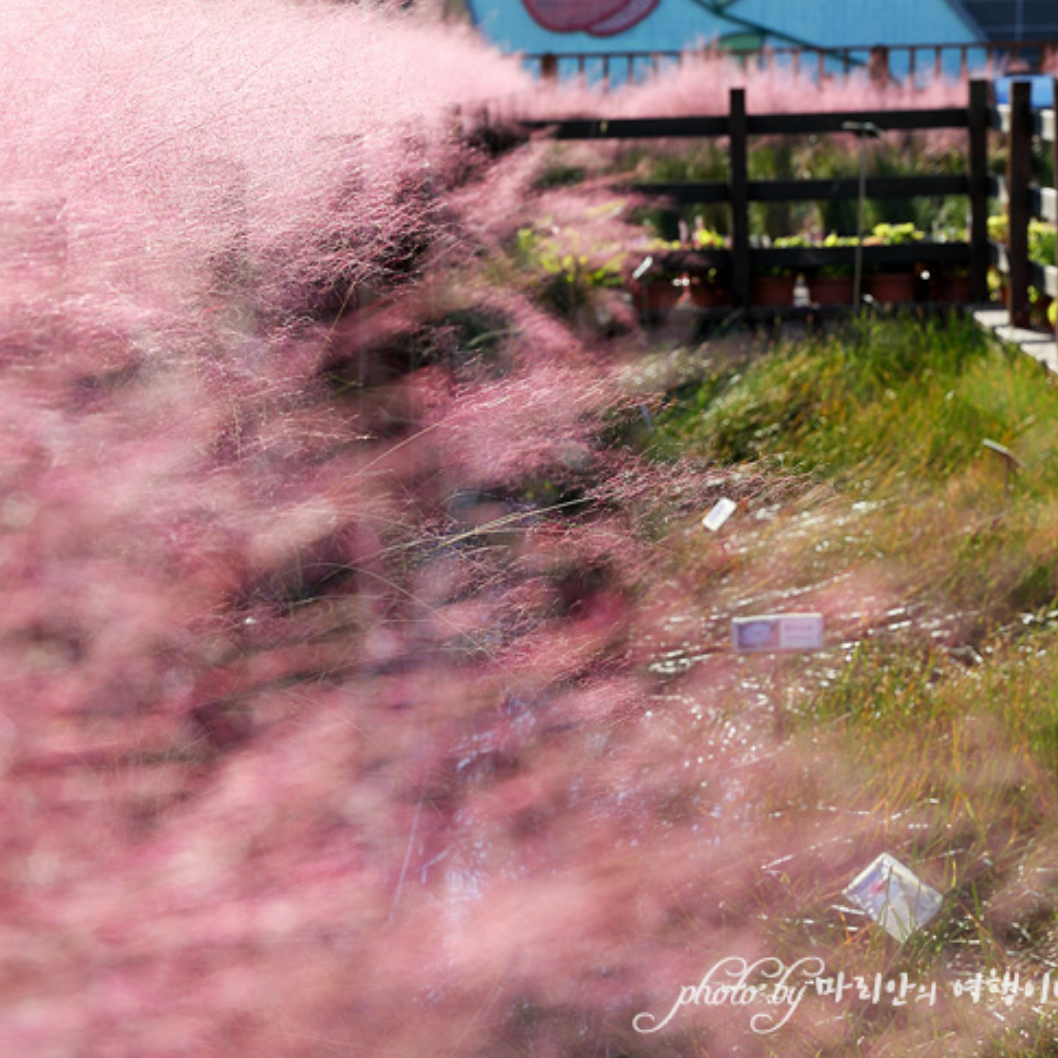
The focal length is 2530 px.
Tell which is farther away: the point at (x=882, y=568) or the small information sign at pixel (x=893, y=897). point at (x=882, y=568)
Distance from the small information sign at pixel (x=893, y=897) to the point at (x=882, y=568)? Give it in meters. 1.75
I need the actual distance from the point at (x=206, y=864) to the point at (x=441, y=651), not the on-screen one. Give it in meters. 0.69
